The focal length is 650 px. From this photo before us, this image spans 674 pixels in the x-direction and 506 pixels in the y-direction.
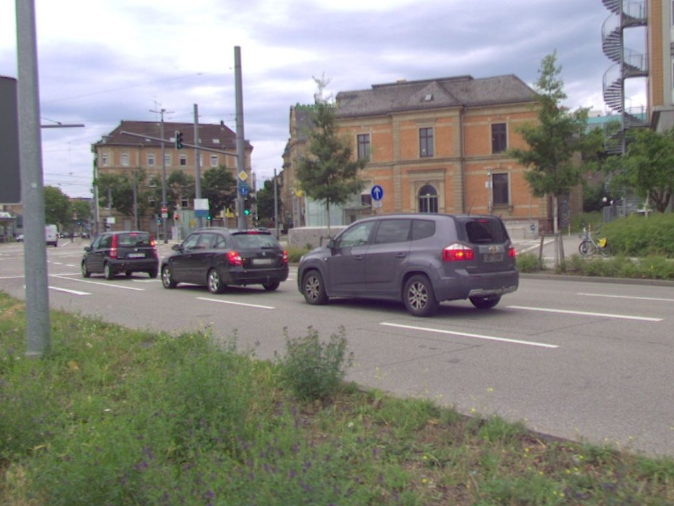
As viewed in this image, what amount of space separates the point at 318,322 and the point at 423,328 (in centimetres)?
177

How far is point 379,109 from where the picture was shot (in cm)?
5776

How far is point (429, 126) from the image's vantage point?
54130 mm

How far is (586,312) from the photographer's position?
35.4ft

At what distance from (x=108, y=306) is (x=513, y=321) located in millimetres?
8205

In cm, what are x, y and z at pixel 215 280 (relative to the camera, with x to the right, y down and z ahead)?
(-267, 58, 1495)

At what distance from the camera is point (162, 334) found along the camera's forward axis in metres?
9.55

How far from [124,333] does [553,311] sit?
691 cm

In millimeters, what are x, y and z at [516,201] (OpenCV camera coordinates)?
(14826, -4165, 51959)

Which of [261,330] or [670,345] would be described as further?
[261,330]

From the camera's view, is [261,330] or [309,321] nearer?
[261,330]

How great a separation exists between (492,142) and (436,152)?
4.70 m

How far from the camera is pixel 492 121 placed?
5247 cm

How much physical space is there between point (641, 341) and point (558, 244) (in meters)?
10.6

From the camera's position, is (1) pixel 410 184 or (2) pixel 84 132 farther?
(1) pixel 410 184

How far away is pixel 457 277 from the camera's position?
31.3 ft

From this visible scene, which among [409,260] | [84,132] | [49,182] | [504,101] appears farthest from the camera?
[504,101]

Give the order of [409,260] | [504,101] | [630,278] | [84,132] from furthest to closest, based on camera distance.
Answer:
[504,101] > [84,132] > [630,278] > [409,260]

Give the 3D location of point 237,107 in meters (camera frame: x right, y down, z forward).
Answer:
(-5.05, -7.33, 34.10)

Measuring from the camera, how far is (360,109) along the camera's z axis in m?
58.9

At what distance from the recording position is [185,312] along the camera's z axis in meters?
12.4

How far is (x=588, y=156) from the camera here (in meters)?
17.7

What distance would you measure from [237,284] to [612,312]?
309 inches
